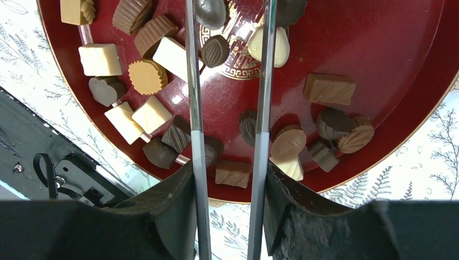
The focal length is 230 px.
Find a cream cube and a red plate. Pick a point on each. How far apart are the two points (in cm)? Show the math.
Cream cube: pixel (99, 58), depth ≈ 19.0 cm
Red plate: pixel (385, 43), depth ≈ 17.7 cm
Gap in the image plane ≈ 22.5 cm
Depth gap = 19.0 − 17.7 = 1.3 cm
Straight-line distance = √(gap in the image plane² + depth gap²) = √(22.5² + 1.3²) = 22.5 cm
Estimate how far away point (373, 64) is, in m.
0.184
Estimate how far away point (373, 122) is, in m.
0.203
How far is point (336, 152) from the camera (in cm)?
21.6
